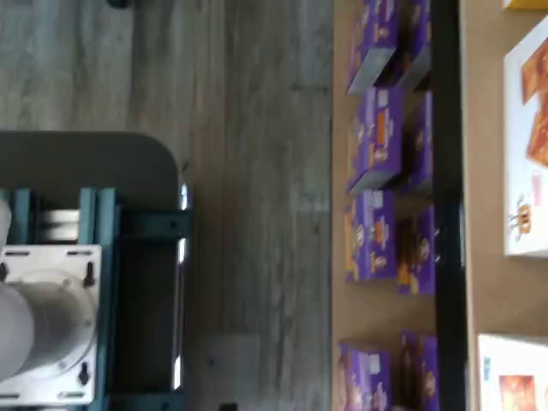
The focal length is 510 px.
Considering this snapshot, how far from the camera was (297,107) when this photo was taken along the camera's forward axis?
1.113 metres

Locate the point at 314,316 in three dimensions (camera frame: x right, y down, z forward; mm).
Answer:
(68, 206, 1047)

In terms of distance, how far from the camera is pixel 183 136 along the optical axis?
42.97 inches

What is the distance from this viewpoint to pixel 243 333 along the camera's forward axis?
1.034m

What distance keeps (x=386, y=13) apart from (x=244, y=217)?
1.551ft

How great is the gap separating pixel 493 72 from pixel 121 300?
550 mm

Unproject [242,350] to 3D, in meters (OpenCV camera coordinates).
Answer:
(-0.077, 0.270, 1.029)

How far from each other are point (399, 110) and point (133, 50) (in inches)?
24.03

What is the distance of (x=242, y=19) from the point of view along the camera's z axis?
1139 millimetres

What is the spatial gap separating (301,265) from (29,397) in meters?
0.576

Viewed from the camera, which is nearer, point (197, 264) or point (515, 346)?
point (515, 346)

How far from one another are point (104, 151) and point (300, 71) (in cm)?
53.7

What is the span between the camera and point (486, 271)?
34.4 cm

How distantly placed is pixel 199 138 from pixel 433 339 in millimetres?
615

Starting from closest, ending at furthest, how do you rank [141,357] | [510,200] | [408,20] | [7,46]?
[510,200], [141,357], [408,20], [7,46]

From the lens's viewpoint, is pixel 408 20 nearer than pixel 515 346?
No

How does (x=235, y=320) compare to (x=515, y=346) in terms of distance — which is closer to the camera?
(x=515, y=346)

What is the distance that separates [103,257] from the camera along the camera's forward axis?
0.662 meters

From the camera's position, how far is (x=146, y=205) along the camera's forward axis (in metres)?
0.724

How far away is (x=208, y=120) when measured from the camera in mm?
1099

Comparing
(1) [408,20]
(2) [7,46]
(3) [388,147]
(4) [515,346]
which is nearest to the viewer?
(4) [515,346]

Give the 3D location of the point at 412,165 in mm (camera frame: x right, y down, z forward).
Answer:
(228, -86, 900)

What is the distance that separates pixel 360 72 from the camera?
3.099 ft
